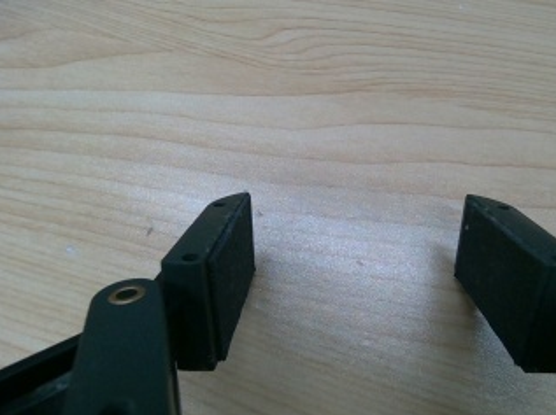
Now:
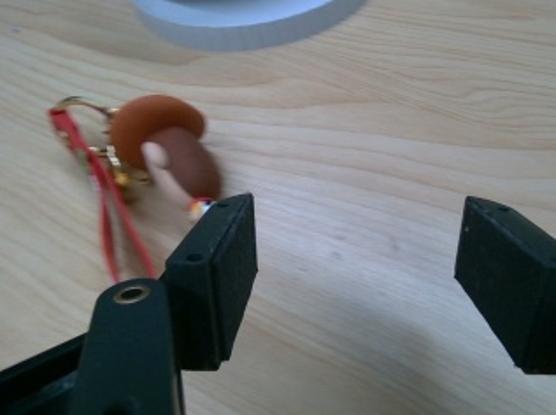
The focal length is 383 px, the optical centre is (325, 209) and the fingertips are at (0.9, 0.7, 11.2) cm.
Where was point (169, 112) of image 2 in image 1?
out of view
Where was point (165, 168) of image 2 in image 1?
out of view
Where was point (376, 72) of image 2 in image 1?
[162, 17]
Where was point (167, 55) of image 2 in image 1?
out of view
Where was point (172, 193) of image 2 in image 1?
out of view
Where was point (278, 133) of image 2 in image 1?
[21, 100]
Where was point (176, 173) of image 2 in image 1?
out of view
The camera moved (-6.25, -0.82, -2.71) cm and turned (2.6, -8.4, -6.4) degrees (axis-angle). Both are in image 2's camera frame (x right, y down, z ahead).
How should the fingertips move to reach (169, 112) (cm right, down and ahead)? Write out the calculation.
Match in image 1: out of view, so can't triangulate
Depth ~ 14.8 cm
Right of the camera = (x - centre x) * depth / focal length = (169 - 325) * 14.8 / 383 = -6.0 cm
Down from the camera = (y - centre y) * depth / focal length = (112 - 209) * 14.8 / 383 = -3.7 cm
Offset = (right, down, depth) - fingertips = (-6.0, -3.7, 14.8) - (0.9, 0.7, 11.2) = (-6.9, -4.4, 3.6) cm
Between the fingers? no
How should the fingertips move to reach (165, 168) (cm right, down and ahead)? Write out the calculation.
Match in image 1: out of view, so can't triangulate
Depth ~ 14.3 cm
Right of the camera = (x - centre x) * depth / focal length = (165 - 325) * 14.3 / 383 = -6.0 cm
Down from the camera = (y - centre y) * depth / focal length = (168 - 209) * 14.3 / 383 = -1.5 cm
Offset = (right, down, depth) - fingertips = (-6.0, -1.5, 14.3) - (0.9, 0.7, 11.2) = (-6.9, -2.2, 3.1) cm
Between the fingers? no
